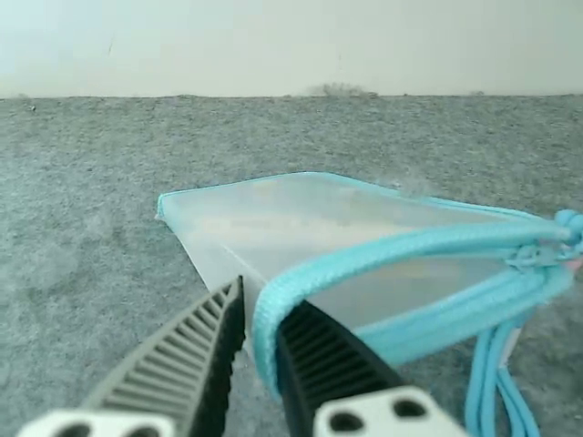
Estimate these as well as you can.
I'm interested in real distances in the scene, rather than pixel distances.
The distance separating pixel (x=163, y=250) and pixel (x=521, y=141) is roughly 0.329 meters.
The camera is separated from pixel (x=106, y=112) by 0.422 meters.
Measured from the camera, the closer of pixel (x=456, y=52) and pixel (x=163, y=250) is pixel (x=163, y=250).
The depth of pixel (x=521, y=141) is 0.380 meters.
The camera is separated from pixel (x=347, y=51) by 0.422 meters.
From the look of it, pixel (x=73, y=91) is 0.446 meters from the camera.
The photo places pixel (x=438, y=68) at a depth of 0.436 meters.
